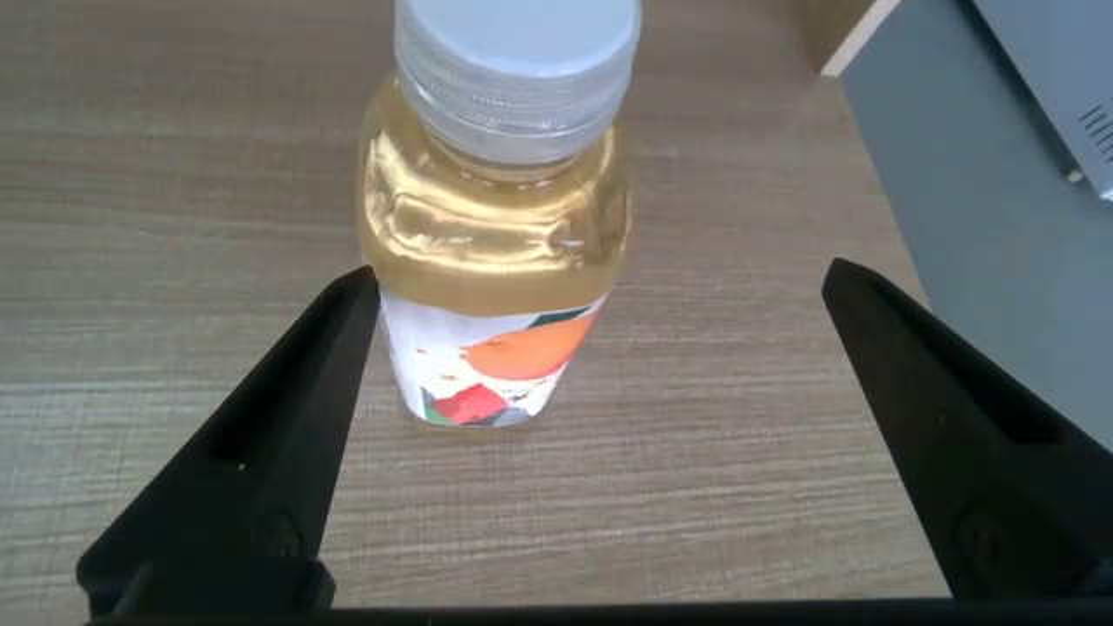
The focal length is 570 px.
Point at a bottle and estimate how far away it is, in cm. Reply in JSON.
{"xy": [496, 226], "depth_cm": 11.0}
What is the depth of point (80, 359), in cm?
22.2
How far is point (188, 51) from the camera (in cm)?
28.8
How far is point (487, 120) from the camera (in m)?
0.09
